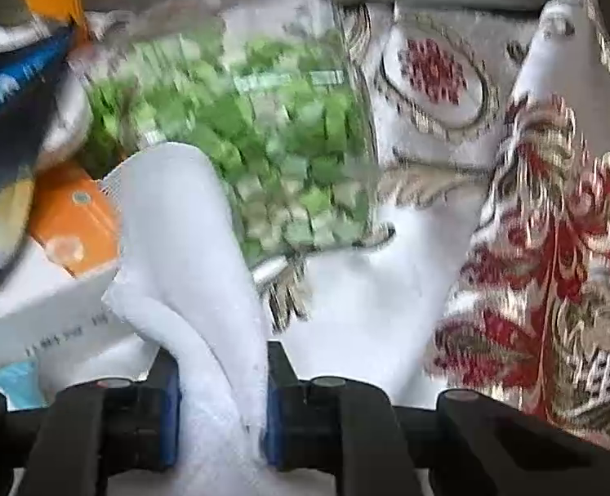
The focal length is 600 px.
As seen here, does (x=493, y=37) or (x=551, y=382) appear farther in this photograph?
(x=493, y=37)

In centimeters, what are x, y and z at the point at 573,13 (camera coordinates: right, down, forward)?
(13.9, -11.4, 26.8)

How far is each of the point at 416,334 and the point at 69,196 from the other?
13.9 cm

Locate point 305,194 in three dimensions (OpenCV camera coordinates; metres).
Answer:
(0.000, -0.021, 0.232)

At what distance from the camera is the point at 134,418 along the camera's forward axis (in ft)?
0.295

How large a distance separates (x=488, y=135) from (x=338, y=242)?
0.094 meters

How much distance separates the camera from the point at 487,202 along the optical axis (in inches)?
7.96

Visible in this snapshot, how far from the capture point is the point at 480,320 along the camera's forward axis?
0.171 meters

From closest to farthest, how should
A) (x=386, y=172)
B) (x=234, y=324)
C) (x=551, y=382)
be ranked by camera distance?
(x=234, y=324) → (x=551, y=382) → (x=386, y=172)

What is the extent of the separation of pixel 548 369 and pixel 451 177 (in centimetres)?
10.4

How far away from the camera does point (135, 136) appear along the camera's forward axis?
0.219 metres

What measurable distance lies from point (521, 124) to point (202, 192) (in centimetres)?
13.8

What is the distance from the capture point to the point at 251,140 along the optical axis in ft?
0.708

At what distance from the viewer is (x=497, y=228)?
0.192 metres

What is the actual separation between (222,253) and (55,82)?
11.3 cm

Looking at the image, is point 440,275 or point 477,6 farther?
point 477,6

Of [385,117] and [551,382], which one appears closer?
[551,382]

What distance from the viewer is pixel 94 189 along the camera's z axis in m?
0.226

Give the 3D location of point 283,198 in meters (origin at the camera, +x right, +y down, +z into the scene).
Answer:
(-0.008, -0.019, 0.230)

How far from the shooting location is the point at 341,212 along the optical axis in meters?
0.238

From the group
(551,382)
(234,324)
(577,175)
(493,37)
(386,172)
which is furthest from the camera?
(493,37)

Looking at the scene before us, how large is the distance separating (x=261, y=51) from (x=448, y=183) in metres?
0.097

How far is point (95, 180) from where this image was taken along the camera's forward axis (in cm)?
23.0
